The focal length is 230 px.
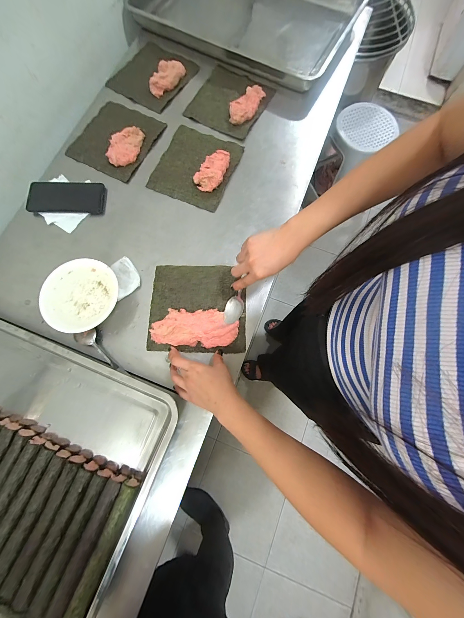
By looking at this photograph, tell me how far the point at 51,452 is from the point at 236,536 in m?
1.045

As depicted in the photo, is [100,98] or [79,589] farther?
[100,98]

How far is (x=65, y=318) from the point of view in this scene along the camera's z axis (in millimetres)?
438

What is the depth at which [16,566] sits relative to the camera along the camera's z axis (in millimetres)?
355

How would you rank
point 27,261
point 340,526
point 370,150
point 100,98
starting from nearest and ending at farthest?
1. point 340,526
2. point 27,261
3. point 100,98
4. point 370,150

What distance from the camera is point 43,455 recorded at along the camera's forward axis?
39.4cm

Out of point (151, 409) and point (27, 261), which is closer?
point (151, 409)

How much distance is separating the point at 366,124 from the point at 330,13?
0.460 metres

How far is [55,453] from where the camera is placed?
1.315 ft

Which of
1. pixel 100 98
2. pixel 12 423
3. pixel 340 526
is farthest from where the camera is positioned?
pixel 100 98

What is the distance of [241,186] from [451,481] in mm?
580

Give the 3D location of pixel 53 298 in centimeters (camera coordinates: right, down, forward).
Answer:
(-34.3, -2.1, 44.6)

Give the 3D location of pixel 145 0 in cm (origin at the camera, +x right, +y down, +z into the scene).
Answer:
(-24.8, -88.8, 66.8)

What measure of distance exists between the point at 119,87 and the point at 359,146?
0.936m

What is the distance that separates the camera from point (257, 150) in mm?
577

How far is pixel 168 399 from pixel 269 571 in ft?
3.864

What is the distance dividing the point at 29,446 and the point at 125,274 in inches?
13.57

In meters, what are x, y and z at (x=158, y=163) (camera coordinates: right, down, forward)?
(-0.180, -0.354, 0.566)

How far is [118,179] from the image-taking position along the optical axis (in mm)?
555

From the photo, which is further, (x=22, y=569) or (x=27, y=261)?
(x=27, y=261)

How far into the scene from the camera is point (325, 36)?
694 millimetres

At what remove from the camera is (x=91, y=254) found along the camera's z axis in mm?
511

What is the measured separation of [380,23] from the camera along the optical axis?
33.76 inches
